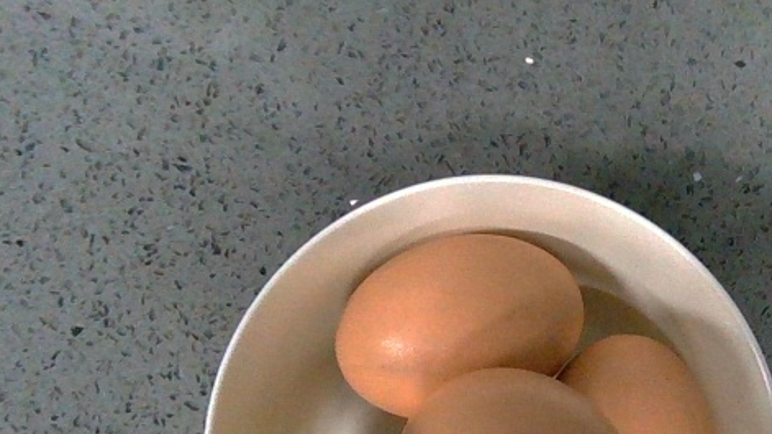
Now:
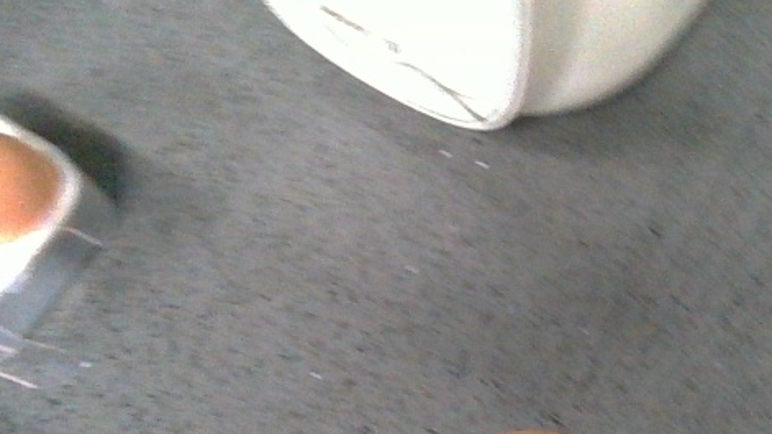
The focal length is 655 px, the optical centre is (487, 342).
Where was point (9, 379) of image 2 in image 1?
out of view
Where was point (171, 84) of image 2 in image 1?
out of view
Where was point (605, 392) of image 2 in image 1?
[226, 110]
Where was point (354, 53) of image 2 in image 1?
out of view
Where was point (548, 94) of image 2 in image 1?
out of view
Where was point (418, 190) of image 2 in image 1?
out of view
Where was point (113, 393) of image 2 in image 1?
out of view
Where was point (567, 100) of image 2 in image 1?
out of view
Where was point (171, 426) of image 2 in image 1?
out of view
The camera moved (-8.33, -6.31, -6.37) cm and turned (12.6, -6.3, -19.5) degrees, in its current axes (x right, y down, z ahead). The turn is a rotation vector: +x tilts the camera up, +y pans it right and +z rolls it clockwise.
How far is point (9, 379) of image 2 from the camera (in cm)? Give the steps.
Same point in image 1: out of view, so can't triangulate
Estimated depth ≈ 29.2 cm
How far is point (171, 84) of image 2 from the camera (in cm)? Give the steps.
Same point in image 1: out of view, so can't triangulate
Estimated depth ≈ 33.8 cm
